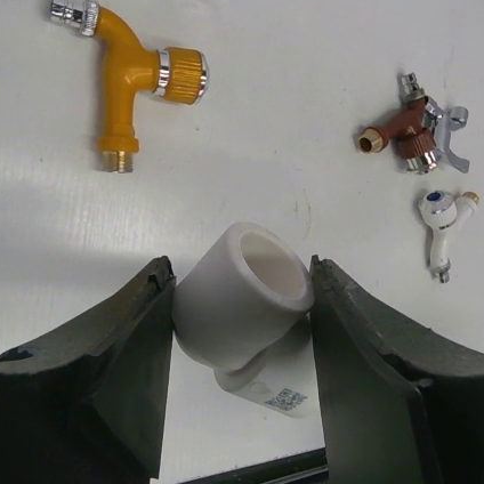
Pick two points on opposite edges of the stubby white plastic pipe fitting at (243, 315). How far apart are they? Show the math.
Physical span ~ 5.2 cm
Edge pixels: (239, 224), (247, 398)
Span in the image = sqrt((247 - 239)**2 + (398 - 224)**2) = 174 px
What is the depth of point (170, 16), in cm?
33.1
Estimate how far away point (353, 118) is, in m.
0.448
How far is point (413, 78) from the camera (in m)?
0.476
